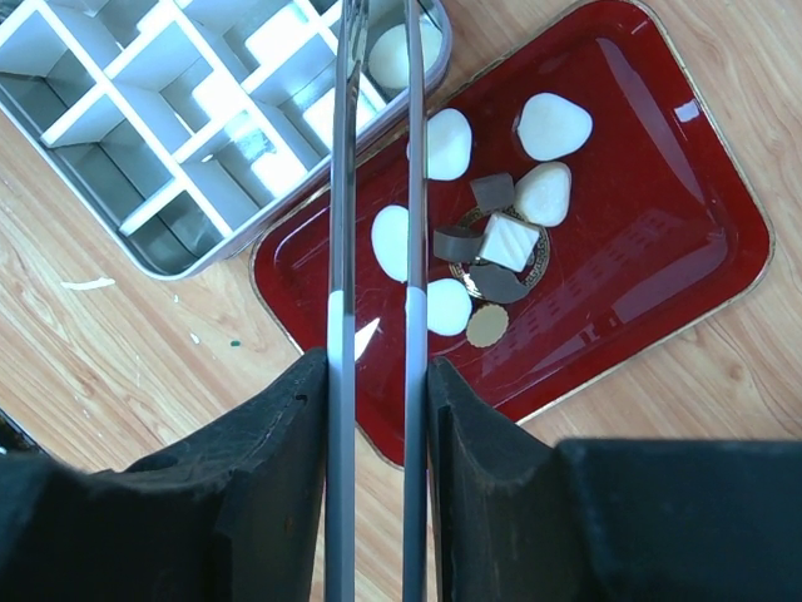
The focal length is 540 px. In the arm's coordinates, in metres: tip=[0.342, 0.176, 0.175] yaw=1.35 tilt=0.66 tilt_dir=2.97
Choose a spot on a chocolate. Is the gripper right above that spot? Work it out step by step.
Chocolate: at (541, 192)
Spot straight below the gripper: (401, 274)
Error right in the picture: about 0.070 m
Error up in the picture: about 0.042 m
Picture right, in the arm's axes = (cos(yaw), sin(yaw)) = (cos(1.35), sin(1.35)) = (0.219, 0.976)
Picture up, in the arm's axes = (-sin(yaw), cos(yaw)) = (-0.976, 0.219)
Move = error right * picture right + error up * picture up = 0.070 * (0.219, 0.976) + 0.042 * (-0.976, 0.219) = (-0.026, 0.078) m
Goal = tip + move = (0.342, 0.176) + (-0.026, 0.078) = (0.316, 0.254) m
Distance to move = sqrt((-0.026)^2 + 0.078^2) = 0.082 m
Lined up (within 0.02 m)? 0.082 >= 0.02, so no
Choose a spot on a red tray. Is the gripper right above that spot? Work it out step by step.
Red tray: at (652, 251)
Spot straight below the gripper: (401, 274)
Error right in the picture: about 0.135 m
Error up in the picture: about 0.010 m
Picture right, in the arm's axes = (cos(yaw), sin(yaw)) = (cos(1.35), sin(1.35)) = (0.219, 0.976)
Picture up, in the arm's axes = (-sin(yaw), cos(yaw)) = (-0.976, 0.219)
Move = error right * picture right + error up * picture up = 0.135 * (0.219, 0.976) + 0.010 * (-0.976, 0.219) = (0.020, 0.134) m
Goal = tip + move = (0.342, 0.176) + (0.020, 0.134) = (0.362, 0.310) m
Distance to move = sqrt(0.020^2 + 0.134^2) = 0.135 m
Lined up (within 0.02 m)? 0.135 >= 0.02, so no
